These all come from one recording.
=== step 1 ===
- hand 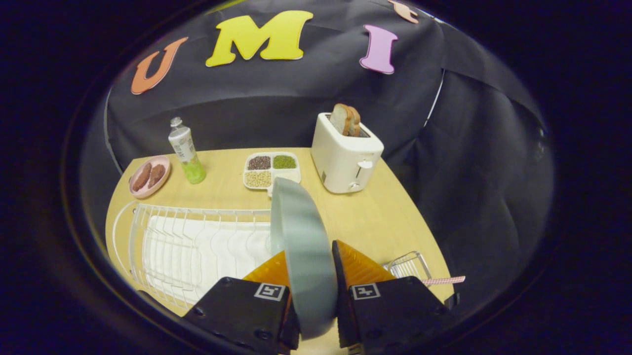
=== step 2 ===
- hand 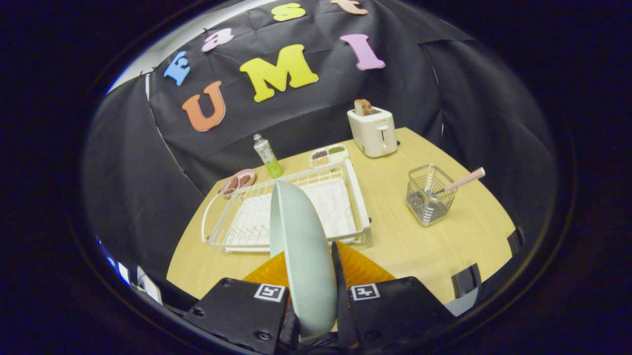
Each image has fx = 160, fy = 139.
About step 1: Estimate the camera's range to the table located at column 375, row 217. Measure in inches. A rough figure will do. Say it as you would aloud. sixteen inches
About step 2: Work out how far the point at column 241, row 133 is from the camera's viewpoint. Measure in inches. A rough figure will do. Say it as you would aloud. twenty-eight inches
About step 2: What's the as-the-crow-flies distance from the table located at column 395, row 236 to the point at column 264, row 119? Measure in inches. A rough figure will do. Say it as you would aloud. thirty inches
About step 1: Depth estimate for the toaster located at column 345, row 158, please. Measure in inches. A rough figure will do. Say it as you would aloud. fourteen inches
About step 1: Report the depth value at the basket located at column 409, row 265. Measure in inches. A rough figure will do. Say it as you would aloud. eleven inches
